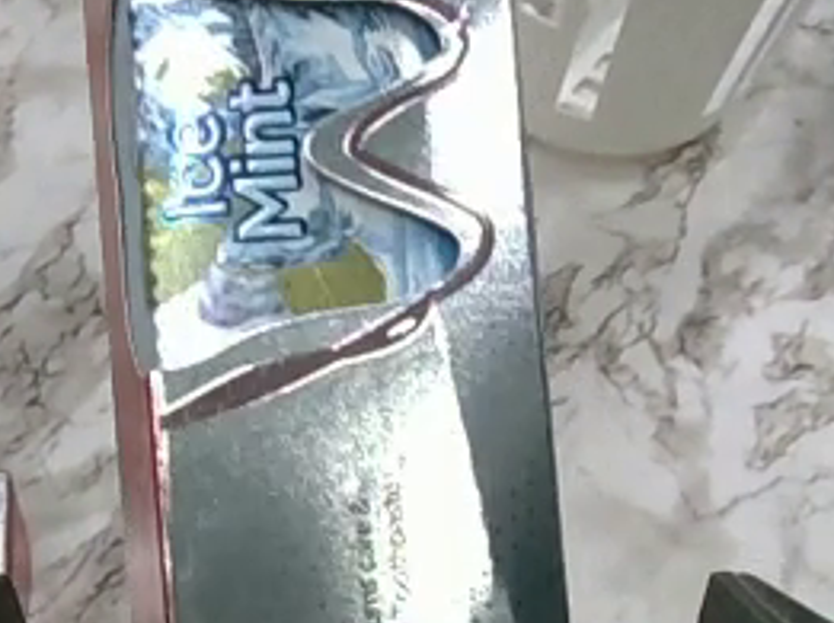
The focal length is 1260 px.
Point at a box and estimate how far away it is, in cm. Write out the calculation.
Position in the image: (317, 250)
Opposite edges: (106, 269), (527, 235)
Size in the image = √((527 - 106)² + (269 - 235)²) = 422 px
True size ≈ 4.9 cm
Distance = focal length × true size / size in the image = 1260 × 4.9 / 422 = 14.6 cm
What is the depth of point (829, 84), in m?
0.55
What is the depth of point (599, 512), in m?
0.41
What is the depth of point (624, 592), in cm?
39.0
